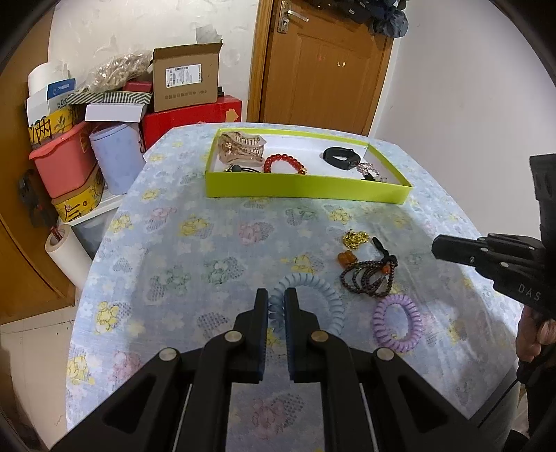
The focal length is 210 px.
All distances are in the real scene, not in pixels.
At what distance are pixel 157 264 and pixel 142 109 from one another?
61.3cm

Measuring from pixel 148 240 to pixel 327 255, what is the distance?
0.565 feet

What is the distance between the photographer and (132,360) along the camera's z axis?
0.107 metres

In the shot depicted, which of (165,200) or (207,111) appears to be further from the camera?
(207,111)

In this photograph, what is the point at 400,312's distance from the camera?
158 mm

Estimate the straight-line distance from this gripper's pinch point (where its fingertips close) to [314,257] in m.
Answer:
0.073

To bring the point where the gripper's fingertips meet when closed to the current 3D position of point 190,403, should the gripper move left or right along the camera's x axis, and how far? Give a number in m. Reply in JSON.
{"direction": "left", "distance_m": 0.024}

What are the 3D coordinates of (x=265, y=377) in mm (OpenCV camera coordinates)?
(-6, 89, 118)

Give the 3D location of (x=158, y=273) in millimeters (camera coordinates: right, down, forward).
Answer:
(-97, 29, 159)

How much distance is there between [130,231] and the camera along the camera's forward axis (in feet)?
0.609

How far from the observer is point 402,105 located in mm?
1041

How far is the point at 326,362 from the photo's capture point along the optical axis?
0.065m

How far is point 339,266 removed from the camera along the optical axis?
188 mm

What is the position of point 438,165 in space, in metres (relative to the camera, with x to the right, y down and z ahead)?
(1.004, -0.450, 0.973)

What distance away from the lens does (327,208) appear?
0.244 metres

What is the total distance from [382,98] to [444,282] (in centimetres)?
148.7

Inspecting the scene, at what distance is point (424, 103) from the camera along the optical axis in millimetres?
883

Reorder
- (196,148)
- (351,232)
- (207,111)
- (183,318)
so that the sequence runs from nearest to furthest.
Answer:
(183,318), (351,232), (196,148), (207,111)

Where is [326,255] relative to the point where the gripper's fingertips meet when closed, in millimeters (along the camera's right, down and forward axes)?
(48, -19, 64)

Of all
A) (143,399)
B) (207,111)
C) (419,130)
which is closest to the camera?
(143,399)

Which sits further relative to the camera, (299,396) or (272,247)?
(272,247)

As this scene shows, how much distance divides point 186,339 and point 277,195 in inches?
7.00

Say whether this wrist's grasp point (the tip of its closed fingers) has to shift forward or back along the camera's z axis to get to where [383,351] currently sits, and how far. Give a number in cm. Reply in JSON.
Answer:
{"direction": "back", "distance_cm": 6.5}

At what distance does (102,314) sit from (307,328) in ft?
0.526

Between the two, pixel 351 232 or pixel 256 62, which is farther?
pixel 256 62

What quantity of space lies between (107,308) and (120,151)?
64.7 centimetres

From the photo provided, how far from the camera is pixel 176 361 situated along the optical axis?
62 mm
